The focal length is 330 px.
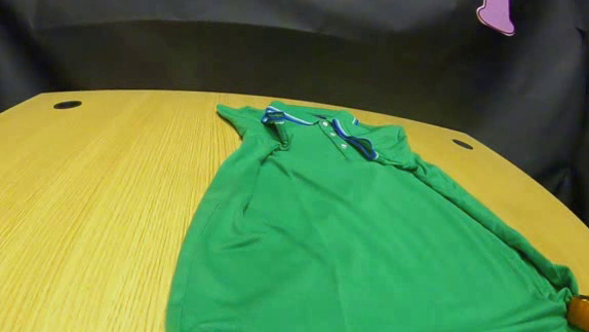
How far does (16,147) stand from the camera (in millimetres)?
294

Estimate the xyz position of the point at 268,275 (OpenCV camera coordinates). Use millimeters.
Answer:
(-14, 76, 190)

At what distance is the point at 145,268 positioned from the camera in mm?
175

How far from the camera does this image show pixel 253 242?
21.7 centimetres

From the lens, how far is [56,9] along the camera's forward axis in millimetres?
492

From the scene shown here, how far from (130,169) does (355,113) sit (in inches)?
19.30

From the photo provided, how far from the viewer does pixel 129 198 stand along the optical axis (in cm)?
24.1

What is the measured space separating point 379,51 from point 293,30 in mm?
189

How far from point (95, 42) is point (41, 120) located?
10.62 inches

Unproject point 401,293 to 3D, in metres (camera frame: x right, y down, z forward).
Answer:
(0.077, 0.091, 0.199)

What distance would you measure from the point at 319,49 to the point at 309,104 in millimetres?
134

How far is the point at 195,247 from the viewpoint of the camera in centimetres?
20.0

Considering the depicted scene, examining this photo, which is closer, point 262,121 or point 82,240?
point 82,240

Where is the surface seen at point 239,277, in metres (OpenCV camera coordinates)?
(-0.032, 0.075, 0.185)

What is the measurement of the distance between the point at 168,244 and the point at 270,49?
1.759ft

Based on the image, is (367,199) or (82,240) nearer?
(82,240)

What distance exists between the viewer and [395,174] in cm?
37.7

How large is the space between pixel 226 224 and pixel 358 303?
112 mm

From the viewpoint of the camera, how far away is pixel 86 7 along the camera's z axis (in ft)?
1.675

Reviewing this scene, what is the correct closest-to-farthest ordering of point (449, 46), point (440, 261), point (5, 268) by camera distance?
point (5, 268), point (440, 261), point (449, 46)

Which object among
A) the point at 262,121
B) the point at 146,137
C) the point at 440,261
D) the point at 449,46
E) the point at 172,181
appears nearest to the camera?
the point at 440,261

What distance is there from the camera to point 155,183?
271 millimetres

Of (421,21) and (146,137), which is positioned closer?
(146,137)
